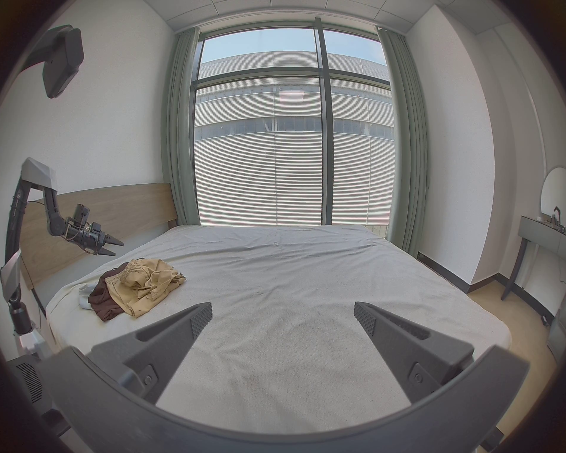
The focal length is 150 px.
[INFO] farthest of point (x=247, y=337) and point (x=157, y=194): point (x=157, y=194)
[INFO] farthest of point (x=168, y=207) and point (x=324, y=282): point (x=168, y=207)
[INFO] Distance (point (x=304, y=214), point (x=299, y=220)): 0.08 metres
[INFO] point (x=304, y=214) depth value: 1.63 metres
